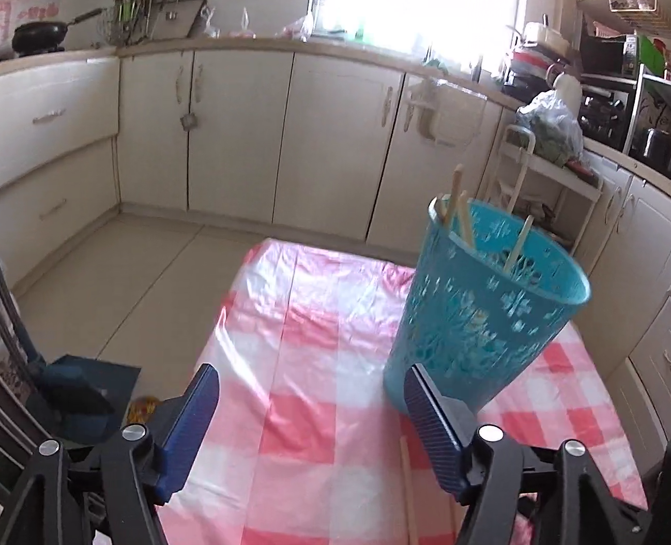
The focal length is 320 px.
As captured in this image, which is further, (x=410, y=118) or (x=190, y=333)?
(x=410, y=118)

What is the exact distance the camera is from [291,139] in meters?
1.049

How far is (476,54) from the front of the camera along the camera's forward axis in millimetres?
1170

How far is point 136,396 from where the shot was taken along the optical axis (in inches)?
23.81

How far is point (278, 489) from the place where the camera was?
0.568 feet

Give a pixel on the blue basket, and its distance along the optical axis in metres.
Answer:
(477,312), 0.171 metres

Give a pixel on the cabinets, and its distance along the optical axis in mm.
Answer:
[234,132], 1035 mm

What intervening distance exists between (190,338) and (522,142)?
114.3 centimetres

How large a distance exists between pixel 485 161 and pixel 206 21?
1.235 metres

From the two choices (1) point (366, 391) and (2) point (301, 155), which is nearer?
(1) point (366, 391)

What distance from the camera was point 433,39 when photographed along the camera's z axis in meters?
1.222

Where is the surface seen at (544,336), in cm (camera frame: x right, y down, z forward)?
(13.0, 3.8, 16.4)

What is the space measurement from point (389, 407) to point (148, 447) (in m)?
0.224

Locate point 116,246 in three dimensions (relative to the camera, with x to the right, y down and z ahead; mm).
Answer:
(-855, -111, 1034)

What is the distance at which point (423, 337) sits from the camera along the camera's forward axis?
0.698ft

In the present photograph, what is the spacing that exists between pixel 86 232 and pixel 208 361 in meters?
1.226

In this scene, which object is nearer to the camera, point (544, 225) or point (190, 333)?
point (190, 333)

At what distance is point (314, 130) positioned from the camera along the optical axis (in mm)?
1026

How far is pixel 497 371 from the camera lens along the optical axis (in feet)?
0.606
